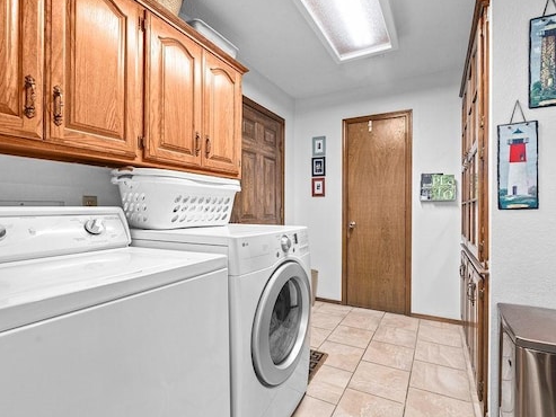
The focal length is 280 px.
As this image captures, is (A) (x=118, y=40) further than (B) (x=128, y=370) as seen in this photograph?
Yes

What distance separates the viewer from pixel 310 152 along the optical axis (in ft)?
11.4

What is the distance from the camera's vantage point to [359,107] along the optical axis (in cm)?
315

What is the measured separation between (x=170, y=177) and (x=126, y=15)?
0.78 meters

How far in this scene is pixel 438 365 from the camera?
1923mm

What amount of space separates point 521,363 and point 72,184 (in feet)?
6.88

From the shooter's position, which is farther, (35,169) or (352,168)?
(352,168)

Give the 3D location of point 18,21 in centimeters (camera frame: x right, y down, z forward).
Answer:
(-89, -65, 107)

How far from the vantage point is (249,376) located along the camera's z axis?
1158 millimetres

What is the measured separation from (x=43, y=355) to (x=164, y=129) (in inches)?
47.8

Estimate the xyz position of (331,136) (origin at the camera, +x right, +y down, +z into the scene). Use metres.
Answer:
(0.66, -0.86, 3.34)

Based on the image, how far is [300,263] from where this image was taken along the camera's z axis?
1.56 m

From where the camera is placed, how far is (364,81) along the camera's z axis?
2.97 m

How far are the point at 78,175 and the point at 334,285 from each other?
2690 millimetres

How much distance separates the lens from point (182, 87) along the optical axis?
167 cm

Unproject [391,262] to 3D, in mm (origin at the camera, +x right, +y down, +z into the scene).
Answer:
(1258, 584, 2966)

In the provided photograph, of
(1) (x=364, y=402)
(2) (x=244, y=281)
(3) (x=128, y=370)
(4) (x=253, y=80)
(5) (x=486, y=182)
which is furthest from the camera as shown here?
(4) (x=253, y=80)

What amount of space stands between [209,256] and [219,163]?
3.28 ft

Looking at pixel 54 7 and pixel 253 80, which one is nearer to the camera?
pixel 54 7

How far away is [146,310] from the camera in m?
0.80

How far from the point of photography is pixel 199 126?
1.79m

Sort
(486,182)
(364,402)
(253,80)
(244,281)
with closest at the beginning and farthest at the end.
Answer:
(244,281) < (486,182) < (364,402) < (253,80)

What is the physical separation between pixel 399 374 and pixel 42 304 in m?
2.02
